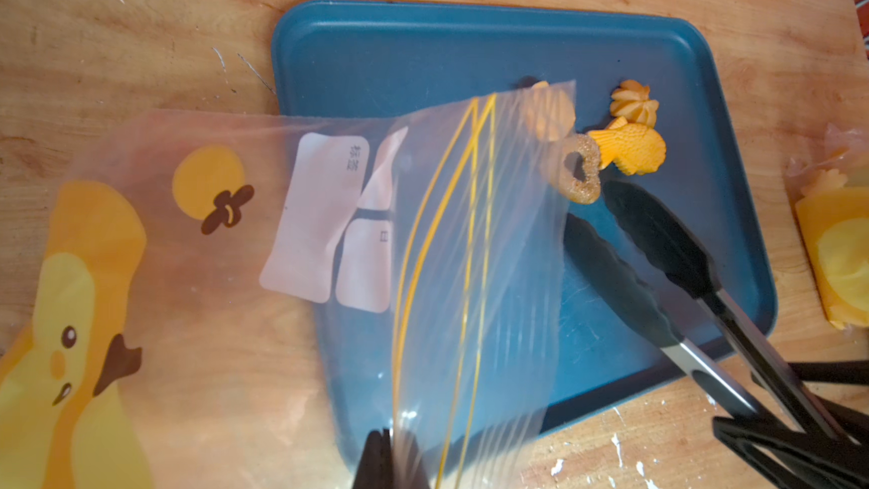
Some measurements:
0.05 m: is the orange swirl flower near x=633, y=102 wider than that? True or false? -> false
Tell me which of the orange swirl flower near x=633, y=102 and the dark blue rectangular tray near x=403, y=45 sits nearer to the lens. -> the dark blue rectangular tray
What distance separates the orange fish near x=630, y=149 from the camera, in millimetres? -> approx. 253 mm
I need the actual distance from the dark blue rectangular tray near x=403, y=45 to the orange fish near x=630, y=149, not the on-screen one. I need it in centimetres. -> approx. 18.2 cm
